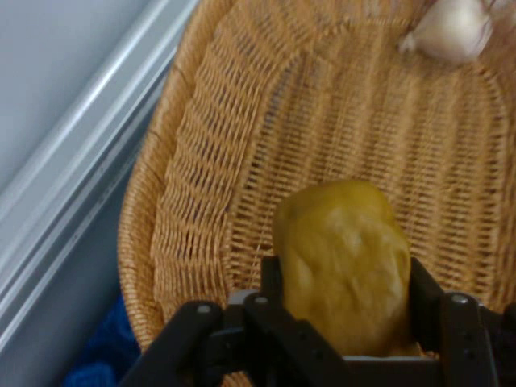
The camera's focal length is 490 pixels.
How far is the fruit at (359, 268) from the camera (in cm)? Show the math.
Physical span ≈ 4.2 cm
Opposite edges: (281, 276), (411, 264)
Apparent span = √((411 - 281)² + (276 - 264)²) = 131 px
Depth = focal length · physical span / apparent span = 490 · 4.2 / 131 = 15.7 cm
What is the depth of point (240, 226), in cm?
32.5
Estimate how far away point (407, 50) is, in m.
0.361
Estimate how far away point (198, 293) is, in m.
0.298
